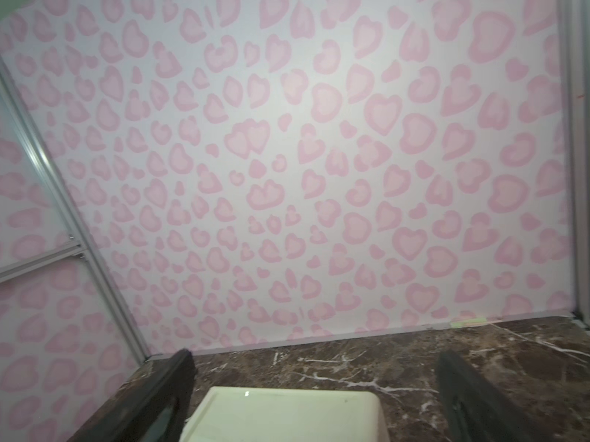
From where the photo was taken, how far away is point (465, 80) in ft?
1.410

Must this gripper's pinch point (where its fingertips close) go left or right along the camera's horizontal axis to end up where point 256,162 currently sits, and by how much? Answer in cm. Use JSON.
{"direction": "left", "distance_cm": 9.6}

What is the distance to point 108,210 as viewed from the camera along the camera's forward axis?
75.6 centimetres

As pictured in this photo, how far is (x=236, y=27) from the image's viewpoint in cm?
53.0

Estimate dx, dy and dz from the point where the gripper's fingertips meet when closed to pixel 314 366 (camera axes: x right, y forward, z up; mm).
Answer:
(38, 462, -256)

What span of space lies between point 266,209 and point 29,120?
27.48 inches

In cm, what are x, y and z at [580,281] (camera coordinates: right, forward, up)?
(55.4, 43.8, -11.0)

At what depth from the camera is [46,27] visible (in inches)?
25.67

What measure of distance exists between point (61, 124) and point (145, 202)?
0.292 m

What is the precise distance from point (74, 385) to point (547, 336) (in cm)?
112.4

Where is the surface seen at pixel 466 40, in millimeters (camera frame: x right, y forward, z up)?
(302, 415, 297)

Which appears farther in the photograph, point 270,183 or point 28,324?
point 28,324

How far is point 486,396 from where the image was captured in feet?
0.216

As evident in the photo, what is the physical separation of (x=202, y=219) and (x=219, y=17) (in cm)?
43.2

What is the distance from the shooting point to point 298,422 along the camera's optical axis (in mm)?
208

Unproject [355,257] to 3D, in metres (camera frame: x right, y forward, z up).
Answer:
(0.147, 0.583, -0.082)

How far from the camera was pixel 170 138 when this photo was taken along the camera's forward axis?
643mm

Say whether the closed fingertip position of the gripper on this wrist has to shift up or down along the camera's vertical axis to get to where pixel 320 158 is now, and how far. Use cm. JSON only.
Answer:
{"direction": "up", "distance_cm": 18.0}

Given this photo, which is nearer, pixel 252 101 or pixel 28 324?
pixel 252 101

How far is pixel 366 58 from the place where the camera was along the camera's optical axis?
47.2 centimetres

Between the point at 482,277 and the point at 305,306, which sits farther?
the point at 305,306

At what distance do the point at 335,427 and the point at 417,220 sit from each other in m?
0.429

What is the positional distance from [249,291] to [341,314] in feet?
0.841

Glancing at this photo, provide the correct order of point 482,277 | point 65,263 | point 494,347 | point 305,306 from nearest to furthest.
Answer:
point 494,347
point 482,277
point 305,306
point 65,263

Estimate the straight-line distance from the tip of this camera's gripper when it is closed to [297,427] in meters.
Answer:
0.155

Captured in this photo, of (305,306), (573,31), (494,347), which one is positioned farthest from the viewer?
(305,306)

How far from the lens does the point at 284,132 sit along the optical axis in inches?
22.02
